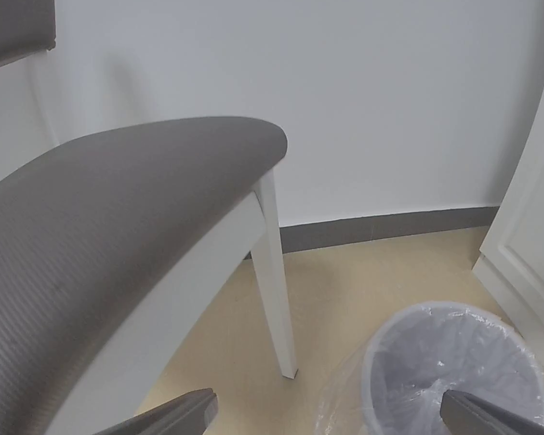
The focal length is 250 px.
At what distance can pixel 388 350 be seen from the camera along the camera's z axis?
23.7cm

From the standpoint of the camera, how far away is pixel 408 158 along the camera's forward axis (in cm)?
61.2

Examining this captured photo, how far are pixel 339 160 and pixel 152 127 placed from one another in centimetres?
46.9

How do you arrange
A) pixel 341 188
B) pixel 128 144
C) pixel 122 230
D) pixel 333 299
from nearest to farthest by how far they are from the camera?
1. pixel 122 230
2. pixel 128 144
3. pixel 333 299
4. pixel 341 188

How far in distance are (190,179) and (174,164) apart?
1.7 centimetres

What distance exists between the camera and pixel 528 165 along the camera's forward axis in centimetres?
36.6

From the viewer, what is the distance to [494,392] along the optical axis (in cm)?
18.1

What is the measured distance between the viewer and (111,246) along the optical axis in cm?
8.6

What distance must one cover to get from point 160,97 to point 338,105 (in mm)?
374

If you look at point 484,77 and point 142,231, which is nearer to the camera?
point 142,231

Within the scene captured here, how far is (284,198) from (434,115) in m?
0.450

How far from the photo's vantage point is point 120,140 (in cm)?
21.3

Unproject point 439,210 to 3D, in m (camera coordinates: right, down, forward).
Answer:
(0.541, -0.045, 0.705)

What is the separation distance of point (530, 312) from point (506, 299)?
8.5 cm

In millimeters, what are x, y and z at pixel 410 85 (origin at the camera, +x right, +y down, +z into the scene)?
(306, -329, 513)

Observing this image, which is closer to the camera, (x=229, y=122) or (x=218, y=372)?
(x=229, y=122)

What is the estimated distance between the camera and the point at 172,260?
0.109 meters

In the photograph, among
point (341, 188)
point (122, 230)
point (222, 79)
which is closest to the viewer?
point (122, 230)

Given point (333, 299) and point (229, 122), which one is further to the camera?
point (333, 299)

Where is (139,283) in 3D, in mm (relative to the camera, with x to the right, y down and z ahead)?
(-52, 23, 91)

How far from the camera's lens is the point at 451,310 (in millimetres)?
244

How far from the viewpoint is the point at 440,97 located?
1.713 ft

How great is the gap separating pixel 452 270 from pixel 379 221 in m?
0.272
